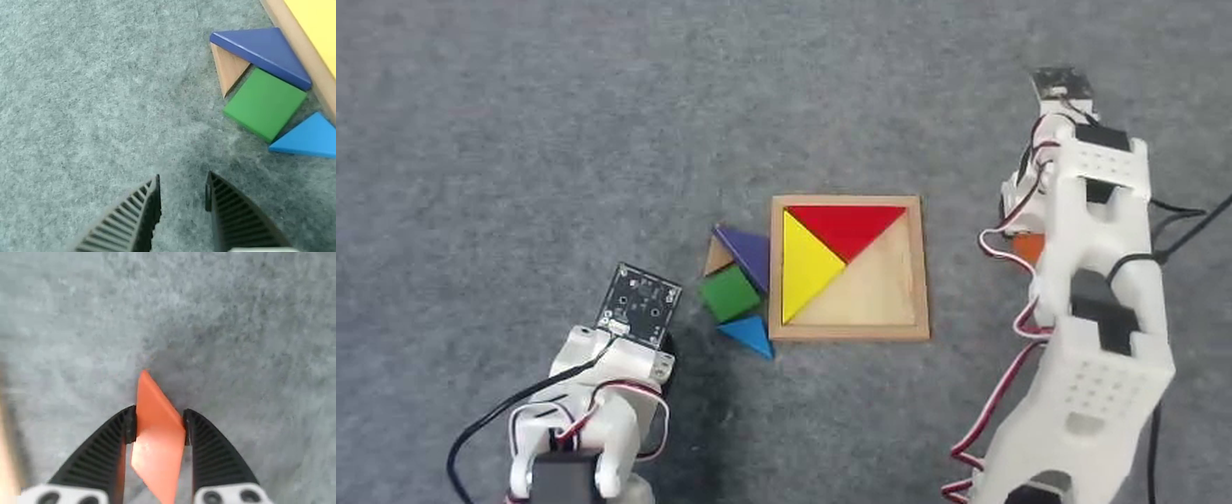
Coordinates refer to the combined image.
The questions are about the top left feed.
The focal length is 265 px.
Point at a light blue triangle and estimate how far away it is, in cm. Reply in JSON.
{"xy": [318, 138], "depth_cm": 13.5}
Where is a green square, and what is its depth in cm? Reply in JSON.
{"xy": [265, 103], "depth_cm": 14.8}
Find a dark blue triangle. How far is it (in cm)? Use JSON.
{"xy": [262, 50], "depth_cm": 15.6}
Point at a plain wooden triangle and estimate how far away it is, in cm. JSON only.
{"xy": [228, 67], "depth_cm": 16.3}
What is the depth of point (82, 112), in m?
0.18
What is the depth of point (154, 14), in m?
0.20
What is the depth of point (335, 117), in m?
0.14
